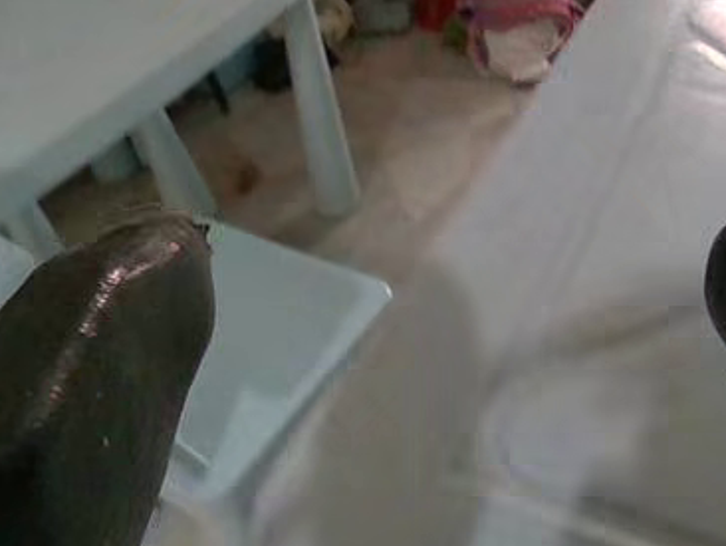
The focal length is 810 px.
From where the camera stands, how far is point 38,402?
66mm

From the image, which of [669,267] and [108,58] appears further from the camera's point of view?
[108,58]

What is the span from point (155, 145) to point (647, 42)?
113.4 centimetres

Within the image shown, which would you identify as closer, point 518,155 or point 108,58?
point 518,155

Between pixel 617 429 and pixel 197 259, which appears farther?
pixel 617 429

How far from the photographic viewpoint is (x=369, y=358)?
17.3 centimetres

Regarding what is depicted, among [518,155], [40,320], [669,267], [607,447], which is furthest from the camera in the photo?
[518,155]

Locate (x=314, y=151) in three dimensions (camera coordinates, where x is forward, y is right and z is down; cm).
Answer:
(124.9, -7.4, -18.7)

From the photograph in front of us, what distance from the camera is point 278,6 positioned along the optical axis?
3.334 ft

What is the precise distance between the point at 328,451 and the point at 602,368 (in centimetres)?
5.6

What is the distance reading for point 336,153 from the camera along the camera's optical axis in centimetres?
125.3

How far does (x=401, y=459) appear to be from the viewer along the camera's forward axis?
153 millimetres

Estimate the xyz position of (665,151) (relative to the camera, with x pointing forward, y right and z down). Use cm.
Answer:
(21.0, 8.1, -3.2)

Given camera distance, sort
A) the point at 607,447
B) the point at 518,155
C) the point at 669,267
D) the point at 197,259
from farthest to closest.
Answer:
1. the point at 518,155
2. the point at 669,267
3. the point at 607,447
4. the point at 197,259

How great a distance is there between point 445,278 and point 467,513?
6.0cm

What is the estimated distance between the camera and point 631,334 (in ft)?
0.542

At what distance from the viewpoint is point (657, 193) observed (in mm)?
197

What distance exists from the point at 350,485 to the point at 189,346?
0.061 meters

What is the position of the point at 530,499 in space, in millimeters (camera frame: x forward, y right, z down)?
(142, 29, 39)

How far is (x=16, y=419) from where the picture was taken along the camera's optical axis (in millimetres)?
64

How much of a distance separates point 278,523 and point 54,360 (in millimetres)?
89

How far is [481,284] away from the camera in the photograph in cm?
18.4
